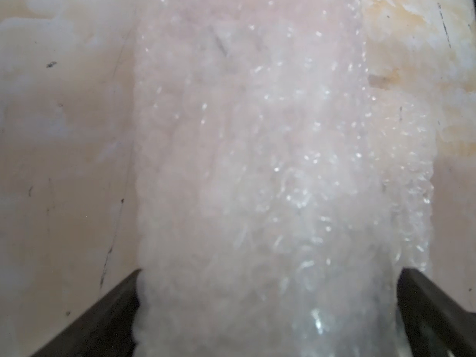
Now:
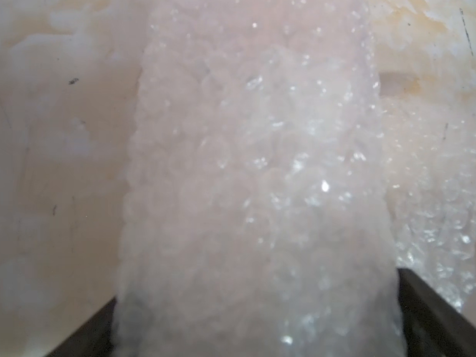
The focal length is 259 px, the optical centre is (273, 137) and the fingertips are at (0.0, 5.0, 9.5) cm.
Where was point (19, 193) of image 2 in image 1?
out of view
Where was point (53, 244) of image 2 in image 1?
[29, 225]
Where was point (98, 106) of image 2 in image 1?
[77, 89]
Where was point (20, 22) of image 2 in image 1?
out of view
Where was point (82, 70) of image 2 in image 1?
[60, 53]
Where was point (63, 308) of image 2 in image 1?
[39, 290]
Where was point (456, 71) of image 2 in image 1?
[435, 63]
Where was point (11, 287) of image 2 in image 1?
out of view
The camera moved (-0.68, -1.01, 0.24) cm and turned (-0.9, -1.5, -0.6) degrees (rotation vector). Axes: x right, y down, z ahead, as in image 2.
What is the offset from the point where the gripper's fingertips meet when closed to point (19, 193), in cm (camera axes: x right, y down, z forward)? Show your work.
In image 1: out of view, so can't triangulate
Depth: about 10.5 cm
Right of the camera: about -10.4 cm
Down from the camera: about 2.1 cm
From the fingertips = (right, down, depth) - fingertips = (-10.4, 2.1, 10.5) - (0.0, 5.0, 9.5) = (-10.4, -2.9, 1.0) cm
Between the fingers? no
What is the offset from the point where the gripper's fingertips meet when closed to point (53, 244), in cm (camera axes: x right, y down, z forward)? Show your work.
In image 1: (29, 225)
Lens distortion: small
With the camera's turn undone = (29, 225) rotated by (0.9, 1.5, 0.6) degrees = (42, 216)
Shift in y = 216 - 244 = -28 px
Pixels from centre = 216 - 137 = 79 px
Depth = (focal length * move down - pixels from centre * move ahead) / shift = (259 * (-1.01) - 79 * 0.24) / (-28) = (-261.59 - 18.96) / (-28) = -280.55 / (-28) = 10.0 cm
Right of the camera: about -8.6 cm
Down from the camera: about 3.9 cm
From the fingertips = (right, down, depth) - fingertips = (-8.6, 3.9, 10.0) - (0.0, 5.0, 9.5) = (-8.6, -1.1, 0.5) cm
Between the fingers? no
